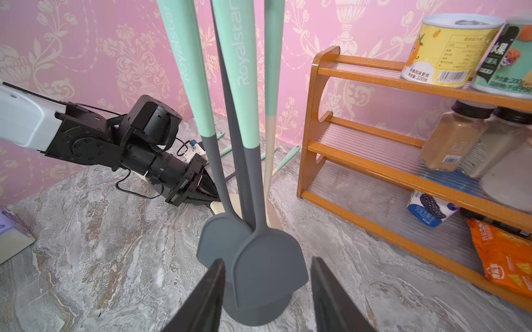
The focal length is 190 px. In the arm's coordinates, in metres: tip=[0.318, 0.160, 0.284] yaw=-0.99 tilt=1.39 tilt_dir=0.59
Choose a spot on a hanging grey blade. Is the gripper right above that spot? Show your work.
Hanging grey blade: at (267, 266)
Spot straight below the gripper: below the image
Error right in the image ≈ -0.001 m
Error up in the image ≈ 0.064 m
Image right, in the arm's axes = (cos(yaw), sin(yaw)) = (cos(-0.99), sin(-0.99)) = (0.549, -0.836)
Image up, in the arm's axes = (-sin(yaw), cos(yaw)) = (0.836, 0.549)
Move = error right × image right + error up × image up = -0.001 × (0.549, -0.836) + 0.064 × (0.836, 0.549) = (0.053, 0.036) m
Goal = tip + move = (0.318, 0.160) + (0.053, 0.036) = (0.371, 0.196) m
Distance to move = √(0.053² + 0.036²) = 0.064 m
Lined up (within 0.02 m)? 0.064 ≥ 0.02, so no
